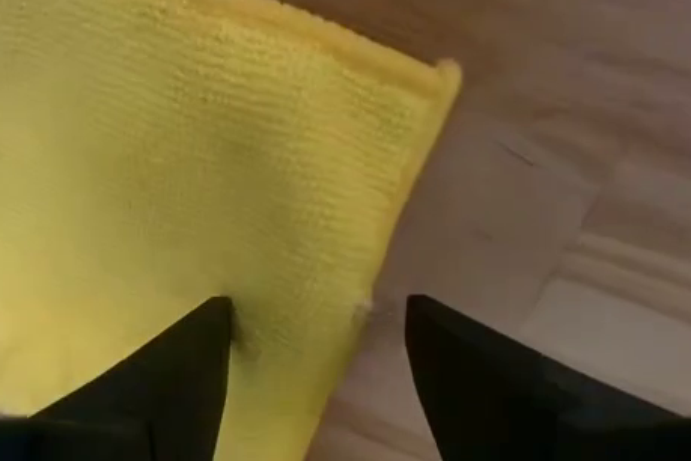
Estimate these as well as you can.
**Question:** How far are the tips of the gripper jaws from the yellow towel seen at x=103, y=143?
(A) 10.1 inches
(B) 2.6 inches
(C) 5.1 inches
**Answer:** B

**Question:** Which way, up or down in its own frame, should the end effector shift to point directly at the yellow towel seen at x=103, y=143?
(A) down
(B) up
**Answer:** B

